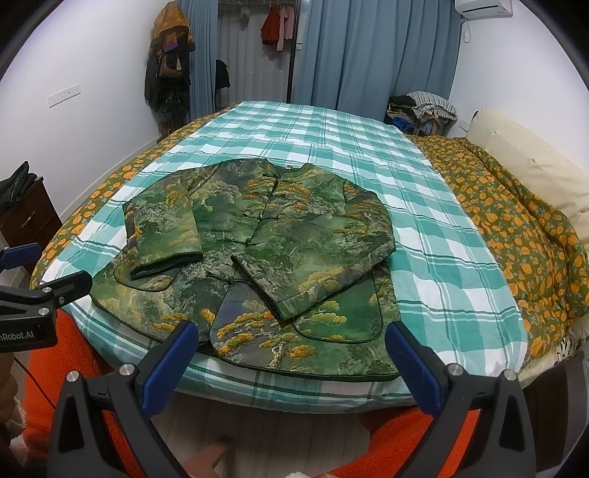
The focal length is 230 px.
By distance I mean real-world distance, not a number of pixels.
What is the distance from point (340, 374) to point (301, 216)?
0.35 metres

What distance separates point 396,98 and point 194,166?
2314mm

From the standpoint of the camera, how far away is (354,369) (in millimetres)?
262

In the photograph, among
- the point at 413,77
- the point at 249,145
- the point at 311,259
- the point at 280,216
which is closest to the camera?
the point at 311,259

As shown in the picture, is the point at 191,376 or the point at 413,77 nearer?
the point at 191,376

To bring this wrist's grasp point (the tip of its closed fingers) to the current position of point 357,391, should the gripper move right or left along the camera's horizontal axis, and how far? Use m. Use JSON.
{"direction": "right", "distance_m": 0.098}

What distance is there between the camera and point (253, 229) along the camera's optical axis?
0.47 metres

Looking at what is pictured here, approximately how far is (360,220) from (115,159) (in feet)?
8.62

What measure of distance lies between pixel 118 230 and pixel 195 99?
8.352ft

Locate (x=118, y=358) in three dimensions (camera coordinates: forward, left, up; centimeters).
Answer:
(27.4, 29.9, -18.4)

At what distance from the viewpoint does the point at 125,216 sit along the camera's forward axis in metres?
0.39

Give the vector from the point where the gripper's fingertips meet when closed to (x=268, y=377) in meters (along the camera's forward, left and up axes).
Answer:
(0.153, 0.033, -0.138)

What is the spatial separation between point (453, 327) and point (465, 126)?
2.27 meters

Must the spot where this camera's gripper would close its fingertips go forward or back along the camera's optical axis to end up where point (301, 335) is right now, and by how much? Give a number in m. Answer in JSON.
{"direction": "forward", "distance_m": 0.172}

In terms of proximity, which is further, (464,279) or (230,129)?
(230,129)

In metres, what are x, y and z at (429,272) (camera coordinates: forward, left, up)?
(0.463, -0.325, -0.047)

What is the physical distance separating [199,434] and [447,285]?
0.86 meters

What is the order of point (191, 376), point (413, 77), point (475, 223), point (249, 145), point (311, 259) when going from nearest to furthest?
point (191, 376) → point (311, 259) → point (475, 223) → point (249, 145) → point (413, 77)

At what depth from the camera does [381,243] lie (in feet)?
1.28

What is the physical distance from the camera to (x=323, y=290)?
33.6 centimetres

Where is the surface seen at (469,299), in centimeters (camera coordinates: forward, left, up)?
(40.7, -42.1, -11.1)

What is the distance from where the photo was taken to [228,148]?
2.668ft

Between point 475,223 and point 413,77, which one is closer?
point 475,223

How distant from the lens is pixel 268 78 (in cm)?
286.4

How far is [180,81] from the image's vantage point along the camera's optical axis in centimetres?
172.7

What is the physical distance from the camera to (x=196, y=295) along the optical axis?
32.2 centimetres

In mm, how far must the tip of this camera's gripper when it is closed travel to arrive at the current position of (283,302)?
184
